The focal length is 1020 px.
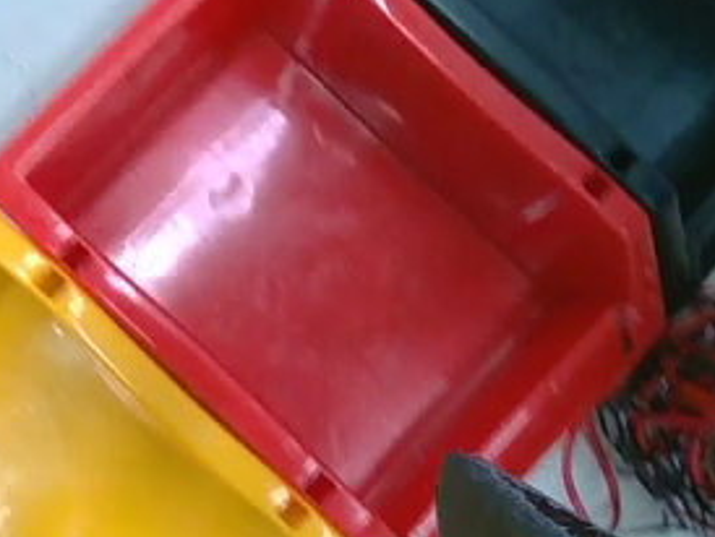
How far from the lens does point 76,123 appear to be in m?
0.269

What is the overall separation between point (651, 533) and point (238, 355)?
15.6cm

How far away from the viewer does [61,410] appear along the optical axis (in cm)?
33.0

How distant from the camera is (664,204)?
296 mm

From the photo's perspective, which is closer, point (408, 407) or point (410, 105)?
point (410, 105)

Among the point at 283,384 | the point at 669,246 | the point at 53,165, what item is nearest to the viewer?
the point at 53,165

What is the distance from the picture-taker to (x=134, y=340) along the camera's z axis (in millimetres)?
265

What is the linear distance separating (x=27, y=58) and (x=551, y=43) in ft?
0.607

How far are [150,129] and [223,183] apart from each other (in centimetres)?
3.1

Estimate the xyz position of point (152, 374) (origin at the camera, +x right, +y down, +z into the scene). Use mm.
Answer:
(-54, 28, 264)

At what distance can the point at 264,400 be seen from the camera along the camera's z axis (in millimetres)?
344

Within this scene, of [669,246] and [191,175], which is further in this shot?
[191,175]

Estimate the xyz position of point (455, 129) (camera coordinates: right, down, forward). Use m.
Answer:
(0.028, -0.041, 0.312)

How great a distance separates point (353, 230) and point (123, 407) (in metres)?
0.099

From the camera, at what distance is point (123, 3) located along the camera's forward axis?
0.351 meters

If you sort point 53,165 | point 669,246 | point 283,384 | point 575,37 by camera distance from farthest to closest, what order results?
point 575,37
point 283,384
point 669,246
point 53,165

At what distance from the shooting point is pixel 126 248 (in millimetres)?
340

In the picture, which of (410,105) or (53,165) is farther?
(410,105)

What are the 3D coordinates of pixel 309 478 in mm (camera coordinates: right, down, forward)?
(-13, 55, 267)

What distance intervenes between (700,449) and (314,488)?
0.133 meters

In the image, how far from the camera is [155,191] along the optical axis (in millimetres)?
344

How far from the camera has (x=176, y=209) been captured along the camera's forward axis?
0.345 meters

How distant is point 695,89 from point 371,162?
4.73 inches
